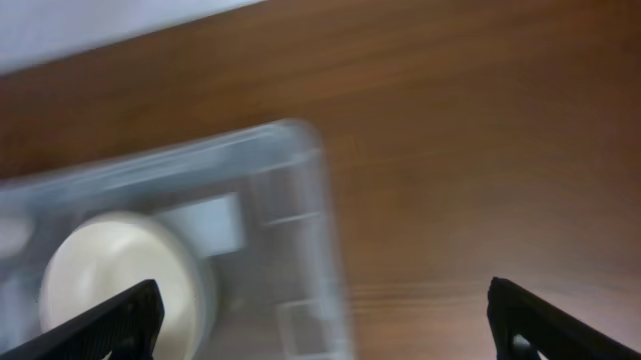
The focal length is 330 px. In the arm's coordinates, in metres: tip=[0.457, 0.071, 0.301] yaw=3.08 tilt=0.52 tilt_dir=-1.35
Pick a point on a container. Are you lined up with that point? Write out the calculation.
Container: pixel (281, 316)
Spot straight below the gripper: (358, 224)
Offset right in the image: about -0.095 m
Offset up in the image: about -0.118 m
Image right, in the arm's axes = (cos(yaw), sin(yaw)) = (cos(3.08), sin(3.08)) = (-0.998, 0.062)
Image up, in the arm's axes = (-sin(yaw), cos(yaw)) = (-0.062, -0.998)
Move = offset right * image right + offset up * image up = -0.095 * (-0.998, 0.062) + (-0.118) * (-0.062, -0.998) = (0.102, 0.112) m
Goal = tip + move = (0.457, 0.071) + (0.102, 0.112) = (0.559, 0.183) m
Distance to move = sqrt(0.102^2 + 0.112^2) = 0.151 m
Lined up (within 0.02 m)? 0.151 >= 0.02, so no
